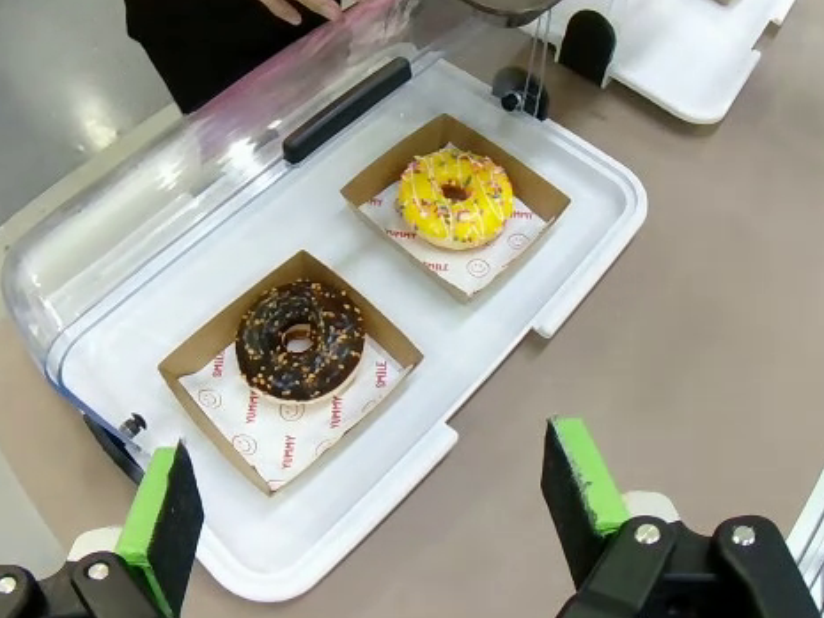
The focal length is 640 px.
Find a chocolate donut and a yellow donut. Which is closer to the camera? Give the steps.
Chocolate donut: pixel (295, 312), depth ≈ 46.3 cm
Yellow donut: pixel (456, 195), depth ≈ 51.9 cm
Comparison: 46.3 < 51.9
Closer: chocolate donut
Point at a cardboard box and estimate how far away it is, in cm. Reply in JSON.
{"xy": [445, 130], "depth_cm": 56.1}
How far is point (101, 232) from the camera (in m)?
0.327
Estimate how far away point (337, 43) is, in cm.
38.3
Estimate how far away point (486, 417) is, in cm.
44.4
